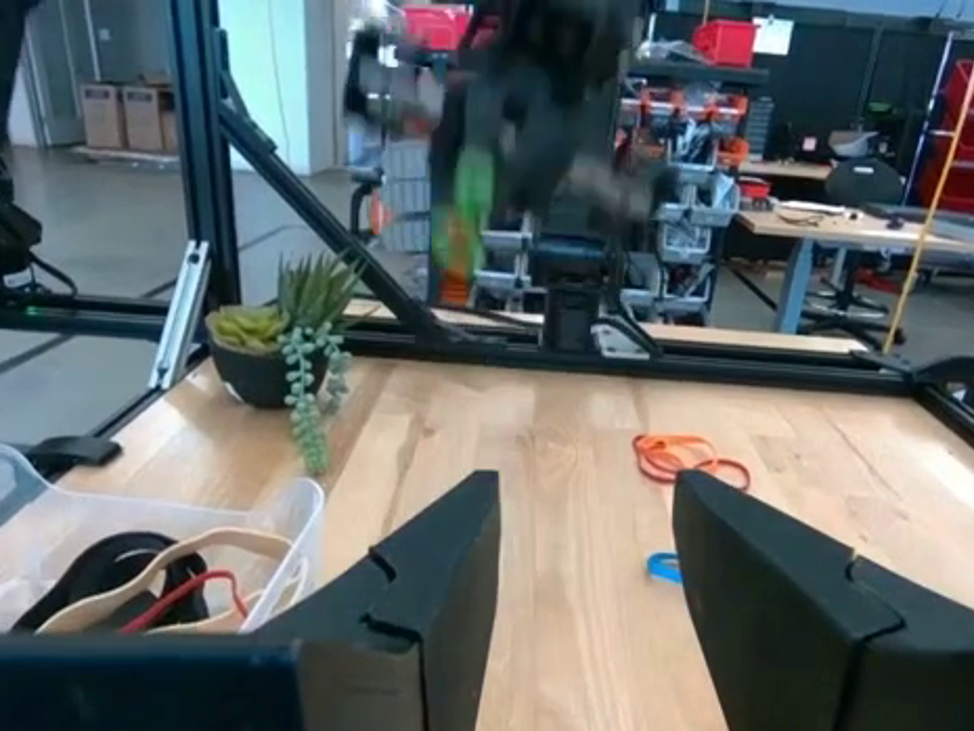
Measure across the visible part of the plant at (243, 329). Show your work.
True span ≈ 5.8 cm
Endpoints: (210, 329), (285, 329)
Apparent span = 285 − 210 = 75 px
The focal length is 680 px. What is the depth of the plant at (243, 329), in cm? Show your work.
Depth = focal length × true span / apparent span = 680 × 5.8 / 75 = 52.6 cm
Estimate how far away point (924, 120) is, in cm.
353.2
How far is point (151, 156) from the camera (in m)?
5.166
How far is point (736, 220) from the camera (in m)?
2.154
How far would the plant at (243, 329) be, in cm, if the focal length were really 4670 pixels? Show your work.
Depth = focal length × true span / apparent span = 4670 × 5.8 / 75 = 361.1 cm
